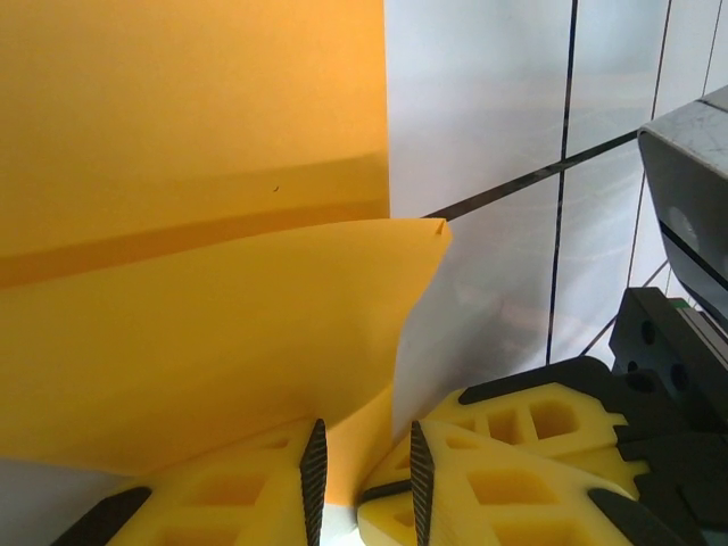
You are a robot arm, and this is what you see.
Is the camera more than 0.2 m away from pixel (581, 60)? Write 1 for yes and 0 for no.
0

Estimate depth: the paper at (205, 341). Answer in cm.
6.9 cm.

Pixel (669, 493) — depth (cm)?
8.5 cm.

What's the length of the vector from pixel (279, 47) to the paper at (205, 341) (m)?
0.048 m.

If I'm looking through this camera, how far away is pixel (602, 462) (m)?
0.094 m.

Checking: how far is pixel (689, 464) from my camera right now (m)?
0.087 m.

